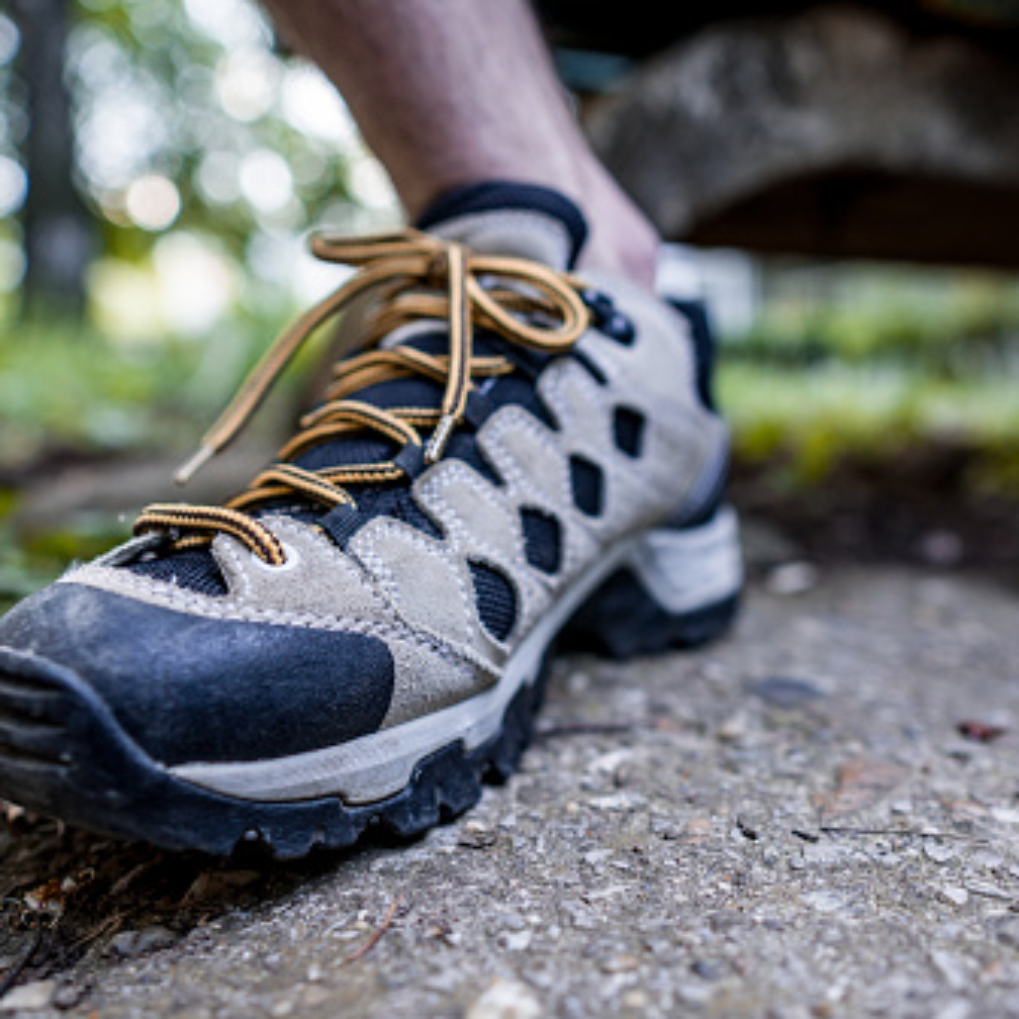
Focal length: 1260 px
Q1. What distance is the rubber outsole at x=174, y=814 from the camera at, in cm?
A1. 30.2

Q2. I'm trying to figure out if the hiking shoe at x=380, y=559 or the shoe toe cap is closer to the camera. Which?
A2. shoe toe cap

